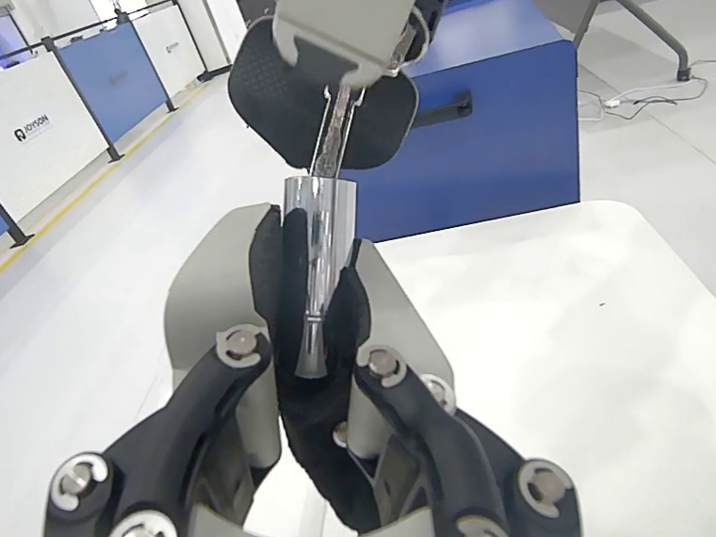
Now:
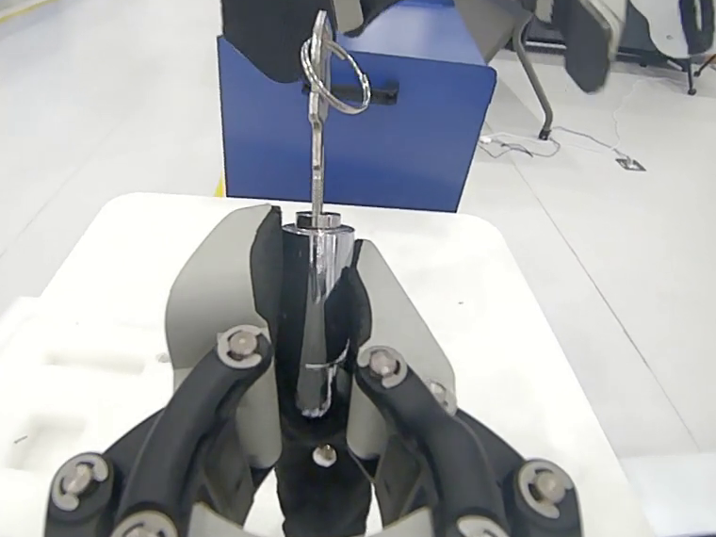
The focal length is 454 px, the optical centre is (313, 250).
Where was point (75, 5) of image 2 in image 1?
[190, 114]
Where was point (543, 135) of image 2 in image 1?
[682, 76]
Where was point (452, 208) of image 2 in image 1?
[573, 198]
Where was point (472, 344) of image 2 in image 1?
[625, 350]
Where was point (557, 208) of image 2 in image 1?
out of view
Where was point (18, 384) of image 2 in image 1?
hidden
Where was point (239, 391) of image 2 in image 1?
on the gripper
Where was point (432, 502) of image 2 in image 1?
on the gripper
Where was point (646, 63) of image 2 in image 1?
out of view
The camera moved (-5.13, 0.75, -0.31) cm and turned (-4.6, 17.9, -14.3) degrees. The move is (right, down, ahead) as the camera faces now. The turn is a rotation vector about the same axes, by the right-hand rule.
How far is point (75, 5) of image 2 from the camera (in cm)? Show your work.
Same point in image 1: (190, 114)
Lens distortion: too large to triangulate
Depth by eye ≈ 432.3 cm
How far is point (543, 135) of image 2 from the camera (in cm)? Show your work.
Same point in image 1: (682, 76)
Lens distortion: too large to triangulate
Depth by eye ≈ 253.2 cm
